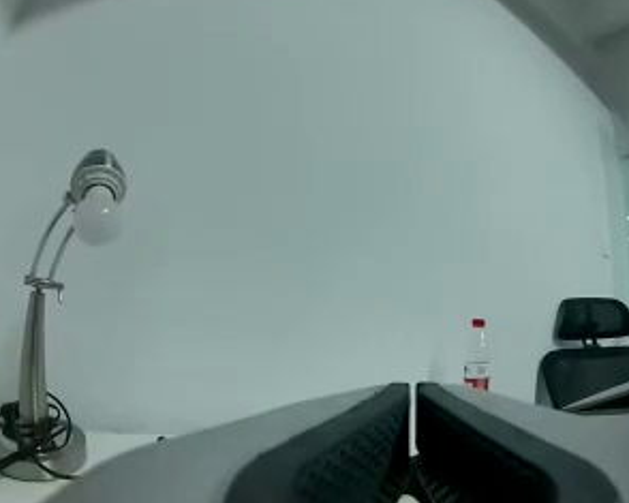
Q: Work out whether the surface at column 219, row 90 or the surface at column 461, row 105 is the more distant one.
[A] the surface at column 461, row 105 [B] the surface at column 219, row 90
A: [A] the surface at column 461, row 105
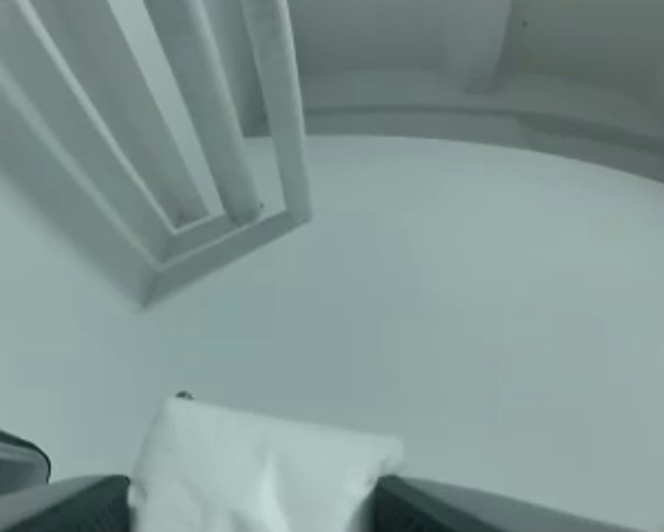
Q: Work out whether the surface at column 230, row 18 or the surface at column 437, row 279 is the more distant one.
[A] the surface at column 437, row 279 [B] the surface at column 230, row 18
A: [B] the surface at column 230, row 18
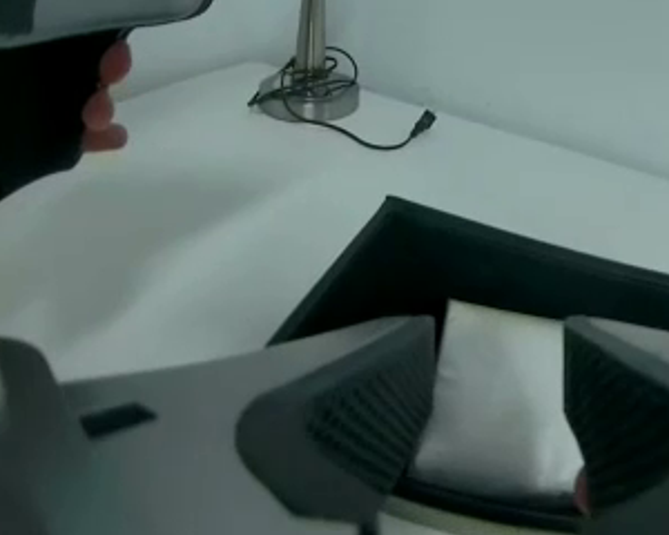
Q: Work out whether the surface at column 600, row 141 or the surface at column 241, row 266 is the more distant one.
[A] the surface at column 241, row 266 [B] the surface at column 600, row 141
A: [B] the surface at column 600, row 141
